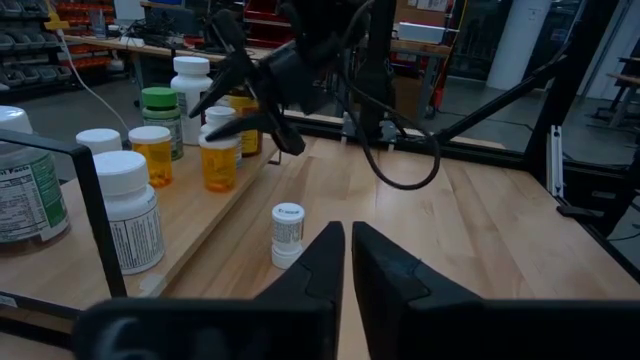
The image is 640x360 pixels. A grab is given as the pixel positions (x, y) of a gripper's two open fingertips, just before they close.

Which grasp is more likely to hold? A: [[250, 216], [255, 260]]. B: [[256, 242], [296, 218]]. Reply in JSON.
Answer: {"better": "B", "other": "misses"}

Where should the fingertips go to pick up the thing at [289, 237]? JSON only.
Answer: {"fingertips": [[262, 233], [312, 235]]}

